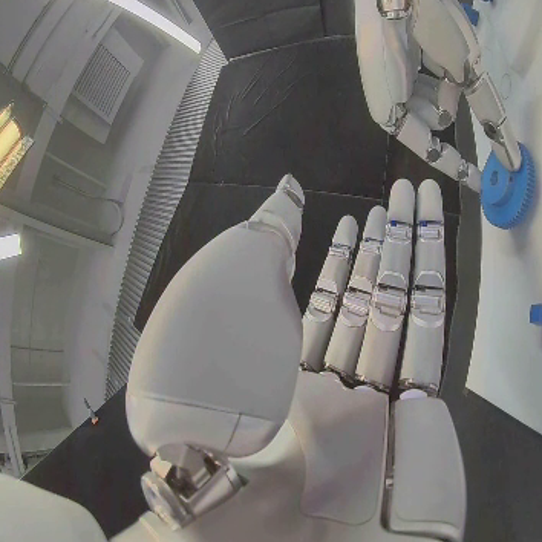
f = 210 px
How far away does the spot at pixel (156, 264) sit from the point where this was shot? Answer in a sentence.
From the lens, the spot at pixel (156, 264) is about 1028 mm away.
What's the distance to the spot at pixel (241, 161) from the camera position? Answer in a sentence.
Looking through the camera, the spot at pixel (241, 161) is about 877 mm away.
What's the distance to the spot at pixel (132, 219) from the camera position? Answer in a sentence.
Relative to the camera, the spot at pixel (132, 219) sits at a depth of 1272 mm.
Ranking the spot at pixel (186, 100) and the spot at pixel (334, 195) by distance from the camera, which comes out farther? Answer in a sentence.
Between the spot at pixel (334, 195) and the spot at pixel (186, 100), the one that lies farther from the camera is the spot at pixel (186, 100).
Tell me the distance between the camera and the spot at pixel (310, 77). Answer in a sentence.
In camera coordinates, the spot at pixel (310, 77) has a depth of 764 mm.
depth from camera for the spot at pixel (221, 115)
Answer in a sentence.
The distance from the camera to the spot at pixel (221, 115) is 985 mm.
